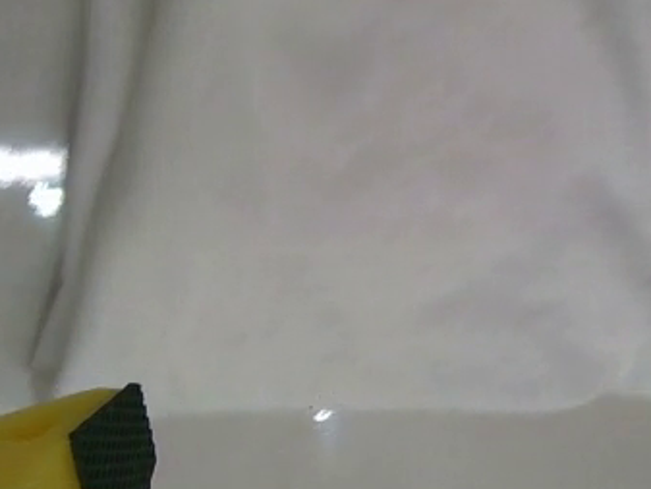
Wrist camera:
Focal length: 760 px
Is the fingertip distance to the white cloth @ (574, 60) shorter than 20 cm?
Yes.

